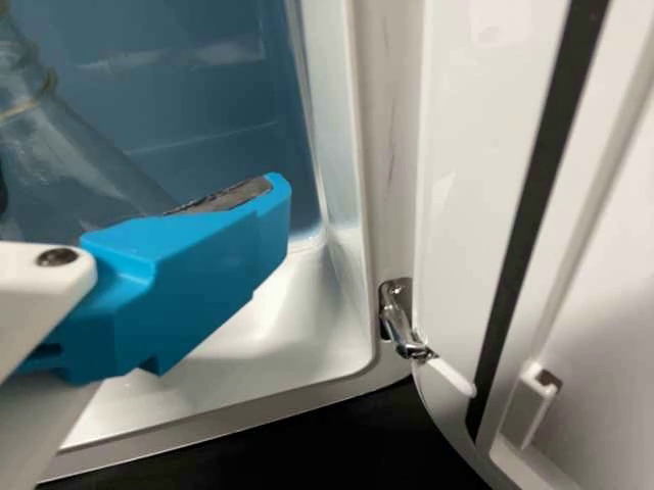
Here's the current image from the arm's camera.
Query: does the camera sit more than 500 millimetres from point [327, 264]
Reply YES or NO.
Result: NO
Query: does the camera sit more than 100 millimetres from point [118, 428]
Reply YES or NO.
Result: YES
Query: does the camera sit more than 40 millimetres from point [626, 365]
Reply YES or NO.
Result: YES
